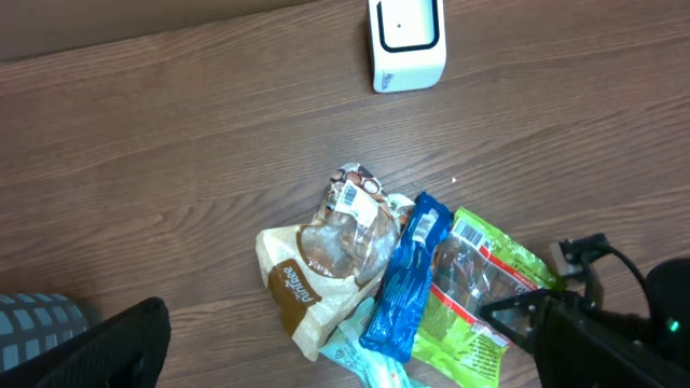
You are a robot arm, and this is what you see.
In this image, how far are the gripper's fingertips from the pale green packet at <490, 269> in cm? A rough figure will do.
36
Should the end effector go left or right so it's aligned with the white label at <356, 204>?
right
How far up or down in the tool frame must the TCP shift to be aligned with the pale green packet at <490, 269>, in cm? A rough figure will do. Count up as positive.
-19
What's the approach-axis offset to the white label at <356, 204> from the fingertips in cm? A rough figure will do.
31
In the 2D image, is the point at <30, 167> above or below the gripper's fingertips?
above
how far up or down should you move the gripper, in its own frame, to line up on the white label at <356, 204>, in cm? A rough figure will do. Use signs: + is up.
-12
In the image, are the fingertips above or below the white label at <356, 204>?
below
